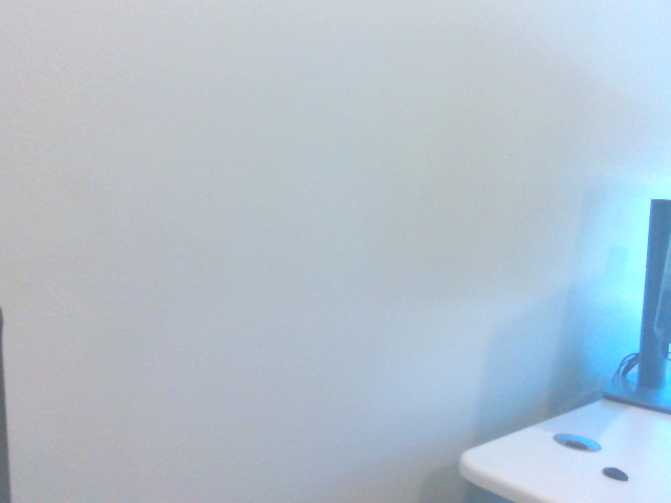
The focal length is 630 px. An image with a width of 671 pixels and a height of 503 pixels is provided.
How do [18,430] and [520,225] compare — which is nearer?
[18,430]

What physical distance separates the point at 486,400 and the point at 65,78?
79.9 centimetres

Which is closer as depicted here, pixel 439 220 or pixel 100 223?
pixel 100 223

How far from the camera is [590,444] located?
925 millimetres

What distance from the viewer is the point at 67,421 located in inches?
21.34

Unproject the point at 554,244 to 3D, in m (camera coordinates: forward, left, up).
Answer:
(1.106, -0.384, 0.025)

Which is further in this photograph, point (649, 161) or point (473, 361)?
point (649, 161)

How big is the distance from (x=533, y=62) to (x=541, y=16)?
0.068 metres

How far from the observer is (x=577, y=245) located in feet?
3.835

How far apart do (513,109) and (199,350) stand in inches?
23.57

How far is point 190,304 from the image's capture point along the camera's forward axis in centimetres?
60.7

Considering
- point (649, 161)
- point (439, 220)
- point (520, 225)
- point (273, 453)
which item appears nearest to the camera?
point (273, 453)

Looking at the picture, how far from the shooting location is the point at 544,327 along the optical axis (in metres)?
1.134

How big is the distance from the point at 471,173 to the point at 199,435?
513 millimetres

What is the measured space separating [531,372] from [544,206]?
0.296 metres

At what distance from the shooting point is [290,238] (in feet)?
2.240

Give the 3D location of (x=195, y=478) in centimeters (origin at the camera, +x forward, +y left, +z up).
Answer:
(64.5, 13.8, -22.2)

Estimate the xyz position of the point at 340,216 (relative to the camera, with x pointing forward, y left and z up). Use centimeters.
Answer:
(72.9, -0.9, 5.0)

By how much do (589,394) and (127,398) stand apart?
105.2cm

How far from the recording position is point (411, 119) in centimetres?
78.9

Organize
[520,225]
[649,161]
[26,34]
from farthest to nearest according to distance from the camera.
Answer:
[649,161] → [520,225] → [26,34]

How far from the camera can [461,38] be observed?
83.1 centimetres

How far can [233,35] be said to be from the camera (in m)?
0.592
